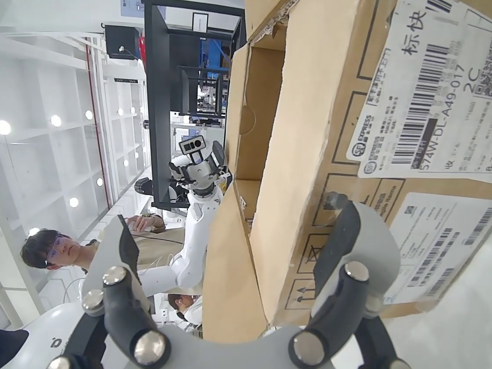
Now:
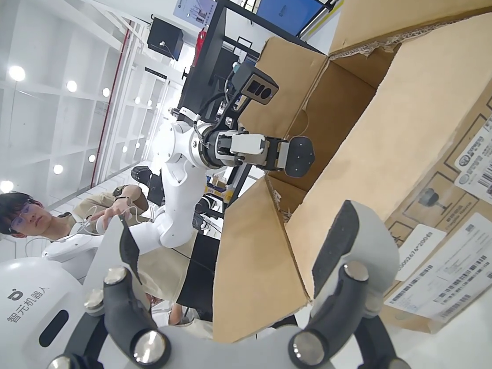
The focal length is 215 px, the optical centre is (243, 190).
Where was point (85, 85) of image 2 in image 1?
[67, 115]
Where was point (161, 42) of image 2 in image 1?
[120, 48]
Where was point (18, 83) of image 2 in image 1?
[7, 136]
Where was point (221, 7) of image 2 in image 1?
[150, 6]
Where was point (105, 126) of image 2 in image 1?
[101, 147]
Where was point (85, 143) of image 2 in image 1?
[88, 169]
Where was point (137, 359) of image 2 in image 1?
on the gripper
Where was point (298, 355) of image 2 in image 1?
on the gripper
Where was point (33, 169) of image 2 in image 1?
[52, 209]
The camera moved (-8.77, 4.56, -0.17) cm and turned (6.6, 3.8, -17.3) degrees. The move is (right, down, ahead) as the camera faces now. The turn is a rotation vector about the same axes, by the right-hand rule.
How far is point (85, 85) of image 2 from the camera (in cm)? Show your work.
Match in image 1: (67, 115)
Lens distortion: too large to triangulate
Depth by eye ≈ 418.2 cm
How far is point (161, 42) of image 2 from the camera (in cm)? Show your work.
Match in image 1: (120, 48)
Lens distortion: too large to triangulate
Depth by eye ≈ 335.7 cm
